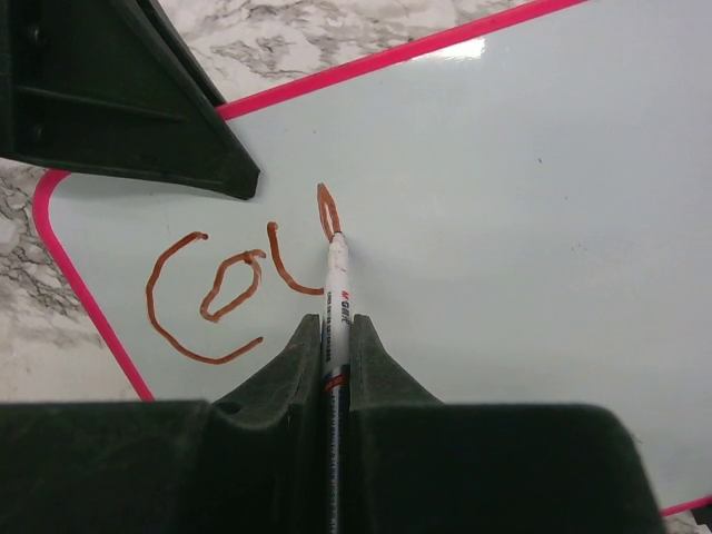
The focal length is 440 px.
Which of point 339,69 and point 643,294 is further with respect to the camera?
point 643,294

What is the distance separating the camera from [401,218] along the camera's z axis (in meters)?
0.182

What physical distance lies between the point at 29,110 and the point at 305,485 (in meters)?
0.145

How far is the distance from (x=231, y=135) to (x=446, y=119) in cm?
8.2

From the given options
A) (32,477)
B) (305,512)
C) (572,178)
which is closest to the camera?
(32,477)

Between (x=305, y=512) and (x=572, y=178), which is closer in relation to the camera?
(x=305, y=512)

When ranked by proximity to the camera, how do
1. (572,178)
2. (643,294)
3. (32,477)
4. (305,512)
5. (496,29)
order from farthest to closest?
(643,294) > (572,178) > (496,29) > (305,512) > (32,477)

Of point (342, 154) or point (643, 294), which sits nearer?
point (342, 154)

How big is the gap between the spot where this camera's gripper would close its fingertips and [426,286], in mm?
60

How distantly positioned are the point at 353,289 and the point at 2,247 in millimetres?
344

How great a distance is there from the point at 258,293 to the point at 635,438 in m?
0.222

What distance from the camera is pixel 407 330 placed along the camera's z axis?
0.665 feet

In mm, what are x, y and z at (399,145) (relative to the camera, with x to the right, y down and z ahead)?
(16, -49, 172)

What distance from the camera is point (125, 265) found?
180 millimetres

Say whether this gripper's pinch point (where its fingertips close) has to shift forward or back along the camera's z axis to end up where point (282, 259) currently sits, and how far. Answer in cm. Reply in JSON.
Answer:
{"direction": "forward", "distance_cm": 3.6}

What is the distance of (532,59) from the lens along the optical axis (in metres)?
0.164

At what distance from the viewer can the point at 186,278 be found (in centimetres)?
18.4

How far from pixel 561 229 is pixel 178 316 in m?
0.171

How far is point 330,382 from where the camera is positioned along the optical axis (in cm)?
9.0

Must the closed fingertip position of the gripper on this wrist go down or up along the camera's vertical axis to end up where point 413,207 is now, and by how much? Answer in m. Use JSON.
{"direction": "up", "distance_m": 0.045}

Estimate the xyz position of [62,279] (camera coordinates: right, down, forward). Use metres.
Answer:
(-0.242, 0.008, 0.354)

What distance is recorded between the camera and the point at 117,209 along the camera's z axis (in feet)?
0.563

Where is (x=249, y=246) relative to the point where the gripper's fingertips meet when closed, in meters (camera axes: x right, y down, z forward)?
(-0.039, -0.029, 0.033)

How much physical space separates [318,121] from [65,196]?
10.3 centimetres

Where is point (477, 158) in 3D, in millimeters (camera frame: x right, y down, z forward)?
(48, -45, 176)

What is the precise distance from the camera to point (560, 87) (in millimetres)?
168

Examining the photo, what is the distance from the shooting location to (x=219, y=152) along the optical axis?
159mm
